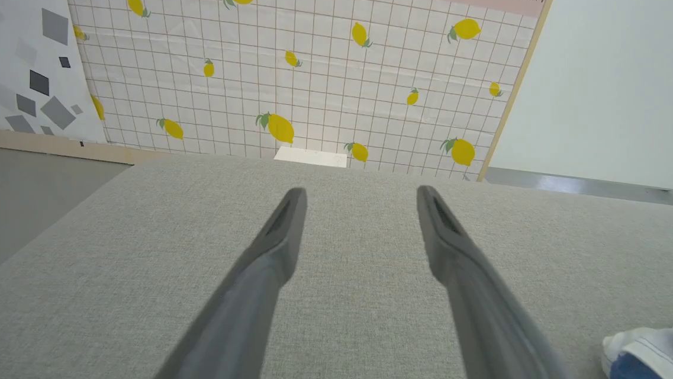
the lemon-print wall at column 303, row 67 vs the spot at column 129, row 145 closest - The lemon-print wall at column 303, row 67.
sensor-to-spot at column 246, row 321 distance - 6.5 cm.
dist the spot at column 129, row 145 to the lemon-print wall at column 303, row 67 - 63.9 cm.
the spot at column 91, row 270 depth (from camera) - 23.4 cm.
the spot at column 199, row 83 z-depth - 82.4 cm.
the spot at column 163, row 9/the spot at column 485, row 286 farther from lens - The spot at column 163, row 9.
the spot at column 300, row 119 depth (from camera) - 87.0 cm.
